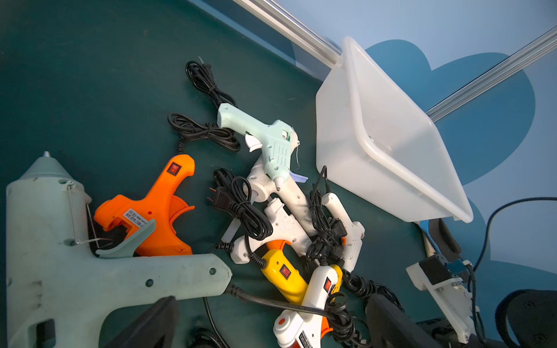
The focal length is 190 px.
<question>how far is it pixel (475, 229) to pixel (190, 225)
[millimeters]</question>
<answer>737</answer>
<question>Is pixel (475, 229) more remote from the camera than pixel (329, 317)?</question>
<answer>Yes.</answer>
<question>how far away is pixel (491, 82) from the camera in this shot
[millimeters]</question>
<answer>539</answer>
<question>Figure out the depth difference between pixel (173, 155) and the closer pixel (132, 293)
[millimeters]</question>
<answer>93</answer>
